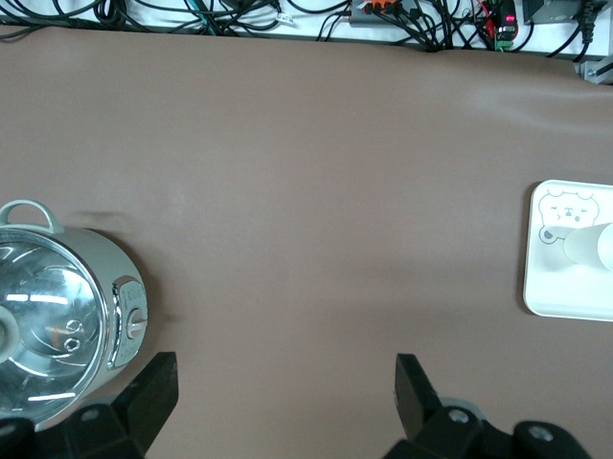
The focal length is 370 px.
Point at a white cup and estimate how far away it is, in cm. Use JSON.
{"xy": [588, 246], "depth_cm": 54.1}
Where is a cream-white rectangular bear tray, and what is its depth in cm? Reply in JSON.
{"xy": [560, 287], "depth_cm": 60.1}
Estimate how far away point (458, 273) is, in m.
0.60
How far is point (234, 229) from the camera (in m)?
0.59
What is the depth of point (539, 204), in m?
0.60
